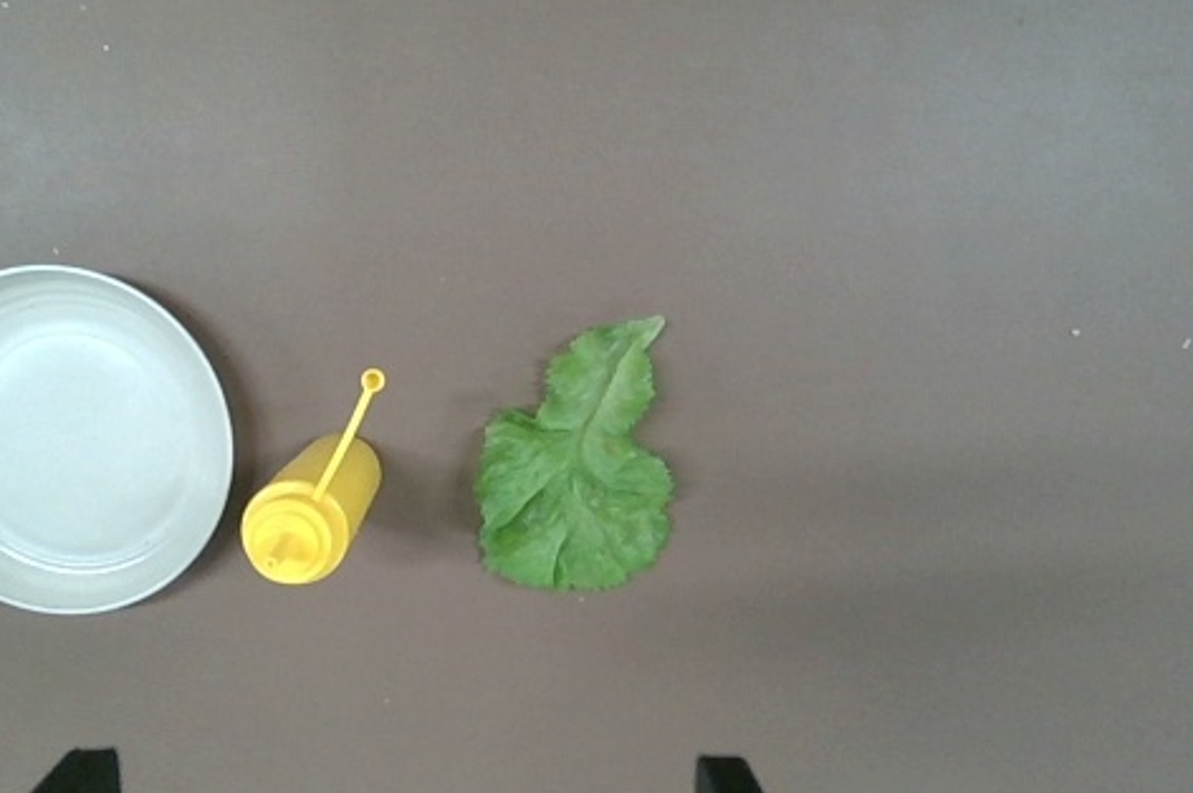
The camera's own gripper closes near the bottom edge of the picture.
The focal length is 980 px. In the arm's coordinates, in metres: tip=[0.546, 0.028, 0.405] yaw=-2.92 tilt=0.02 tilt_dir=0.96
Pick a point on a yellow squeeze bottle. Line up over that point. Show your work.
Yellow squeeze bottle: at (304, 518)
Going straight down, the gripper lands at: (464, 437)
Offset right in the image ≈ -0.064 m
Offset up in the image ≈ -0.013 m
Image right, in the arm's axes = (cos(yaw), sin(yaw)) = (cos(-2.92), sin(-2.92)) = (-0.976, -0.220)
Image up, in the arm's axes = (-sin(yaw), cos(yaw)) = (0.220, -0.976)
Move = offset right × image right + offset up × image up = -0.064 × (-0.976, -0.220) + (-0.013) × (0.220, -0.976) = (0.060, 0.027) m
Goal = tip + move = (0.546, 0.028) + (0.060, 0.027) = (0.606, 0.055) m
Length of the move = √(0.060² + 0.027²) = 0.066 m
Lined up before moving (within 0.02 m)? 0.066 ≥ 0.02, so no
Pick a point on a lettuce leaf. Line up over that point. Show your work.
Lettuce leaf: at (572, 496)
Going straight down, the gripper lands at: (464, 437)
Offset right in the image ≈ 0.061 m
Offset up in the image ≈ -0.032 m
Image right, in the arm's axes = (cos(yaw), sin(yaw)) = (cos(-2.92), sin(-2.92)) = (-0.976, -0.220)
Image up, in the arm's axes = (-sin(yaw), cos(yaw)) = (0.220, -0.976)
Move = offset right × image right + offset up × image up = 0.061 × (-0.976, -0.220) + (-0.032) × (0.220, -0.976) = (-0.067, 0.018) m
Goal = tip + move = (0.546, 0.028) + (-0.067, 0.018) = (0.479, 0.046) m
Length of the move = √((-0.067)² + 0.018²) = 0.069 m
Lined up before moving (within 0.02 m)? 0.069 ≥ 0.02, so no
